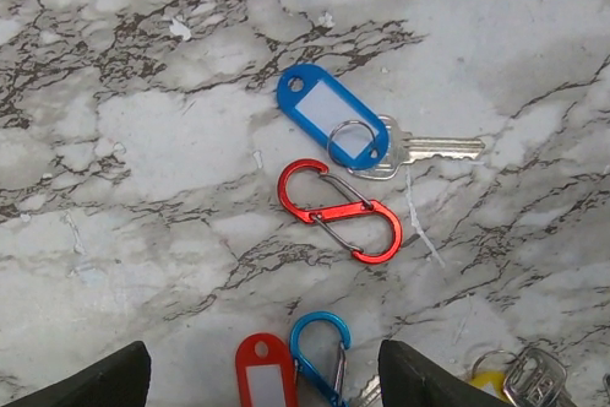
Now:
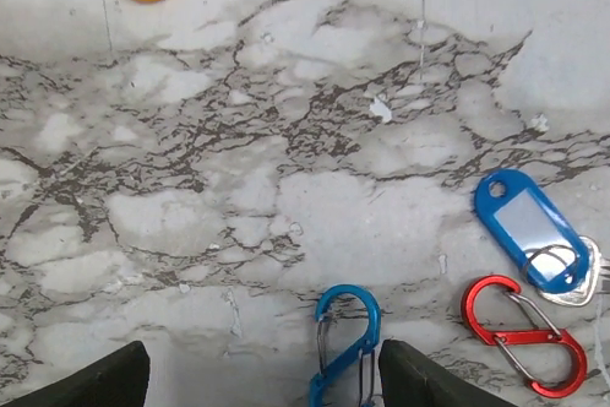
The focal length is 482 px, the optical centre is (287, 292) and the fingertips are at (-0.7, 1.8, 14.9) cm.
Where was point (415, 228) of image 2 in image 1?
[228, 131]
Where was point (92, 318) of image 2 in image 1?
out of view
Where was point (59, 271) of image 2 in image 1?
out of view
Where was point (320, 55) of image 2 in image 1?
out of view
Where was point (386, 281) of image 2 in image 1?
[209, 182]
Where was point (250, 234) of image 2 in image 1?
[78, 159]
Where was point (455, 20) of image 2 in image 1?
out of view
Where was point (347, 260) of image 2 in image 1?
[170, 169]
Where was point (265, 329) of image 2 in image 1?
[105, 243]
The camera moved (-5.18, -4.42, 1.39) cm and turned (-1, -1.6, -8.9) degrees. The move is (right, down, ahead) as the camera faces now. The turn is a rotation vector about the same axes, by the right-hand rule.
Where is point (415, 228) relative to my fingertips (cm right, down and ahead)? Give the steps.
In image 1: (228, 131)
Lens distortion: small
Without the rotation = (228, 131) rotated by (1, 1.6, 8.9) degrees = (268, 116)
Disparity in x = 268 - 415 = -147 px
Pixels from centre = 268 - 287 = -19 px
Depth = (focal length * move right - pixels from centre * move ahead) / disparity = (482 * (-5.18) - (-19) * 1.39) / (-147) = (-2496.76 - (-26.41)) / (-147) = -2470.35 / (-147) = 16.8 cm
Right of the camera = (x - centre x) * depth / focal length = (415 - 287) * 16.8 / 482 = 4.5 cm
Down from the camera = (y - centre y) * depth / focal length = (228 - 292) * 16.8 / 482 = -2.2 cm
From the fingertips = (right, down, depth) - fingertips = (4.5, -2.2, 16.8) - (-0.7, 1.8, 14.9) = (5.2, -4.0, 1.9) cm
Would the fingertips close on that exact spot? no
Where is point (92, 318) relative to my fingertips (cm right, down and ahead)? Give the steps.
In image 1: out of view, so can't triangulate
Estimated depth ≈ 16.7 cm
Right of the camera = (x - centre x) * depth / focal length = (92 - 287) * 16.7 / 482 = -6.8 cm
Down from the camera = (y - centre y) * depth / focal length = (318 - 292) * 16.7 / 482 = 0.9 cm
From the fingertips = (right, down, depth) - fingertips = (-6.8, 0.9, 16.7) - (-0.7, 1.8, 14.9) = (-6.1, -0.9, 1.8) cm
Would the fingertips close on that exact spot? no
